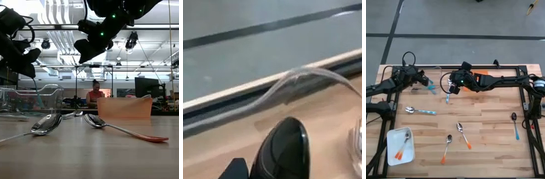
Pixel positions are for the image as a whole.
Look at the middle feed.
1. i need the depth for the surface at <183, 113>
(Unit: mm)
277
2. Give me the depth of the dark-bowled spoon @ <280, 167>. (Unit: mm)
78
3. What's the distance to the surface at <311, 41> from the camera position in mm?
1879
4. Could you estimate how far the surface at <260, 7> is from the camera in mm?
2037
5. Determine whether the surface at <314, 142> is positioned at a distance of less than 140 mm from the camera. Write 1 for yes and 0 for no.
0
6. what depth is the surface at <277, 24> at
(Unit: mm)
1938
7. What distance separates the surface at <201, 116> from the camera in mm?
280
